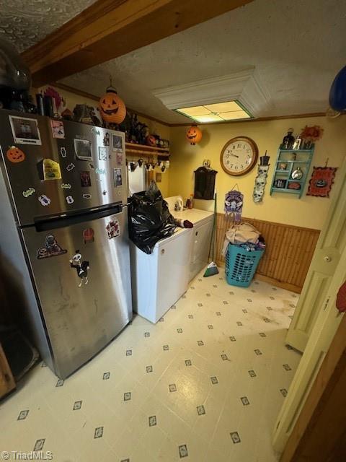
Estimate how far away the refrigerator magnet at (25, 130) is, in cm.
86.0
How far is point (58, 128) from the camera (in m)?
0.97
